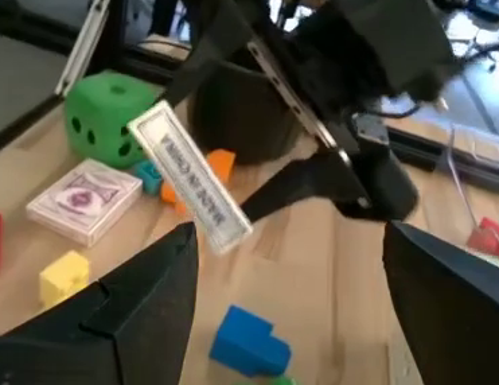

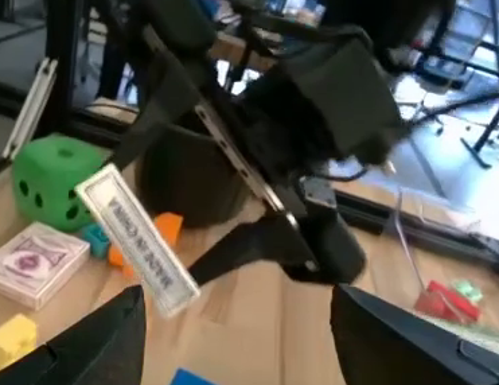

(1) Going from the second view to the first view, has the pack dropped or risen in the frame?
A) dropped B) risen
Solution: B
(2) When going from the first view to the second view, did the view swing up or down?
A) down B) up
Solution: B
